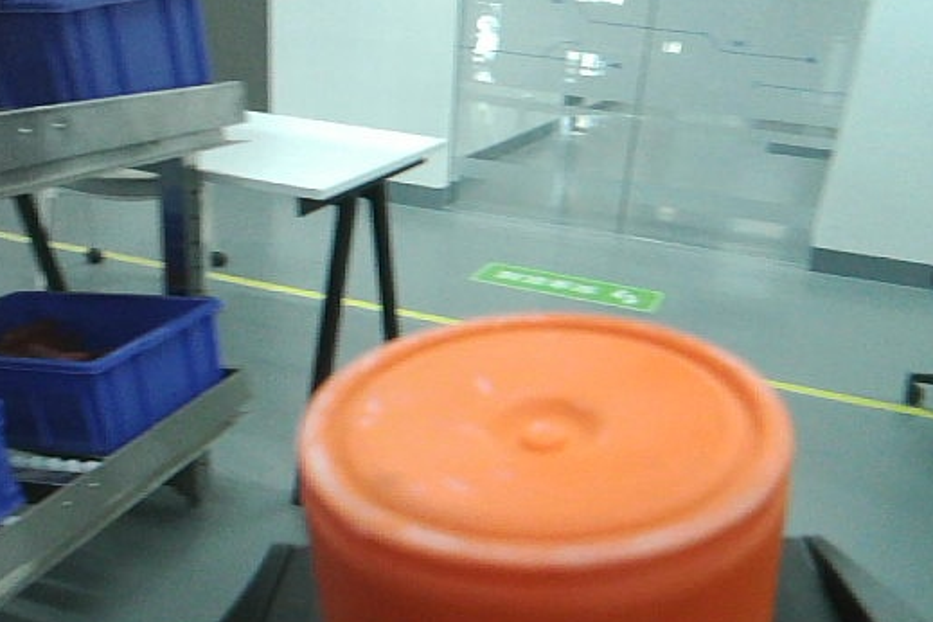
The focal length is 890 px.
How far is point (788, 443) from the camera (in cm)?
8.0
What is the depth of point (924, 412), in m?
2.73
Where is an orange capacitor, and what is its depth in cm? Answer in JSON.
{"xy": [547, 549], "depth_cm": 6.7}
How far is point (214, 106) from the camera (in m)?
1.48
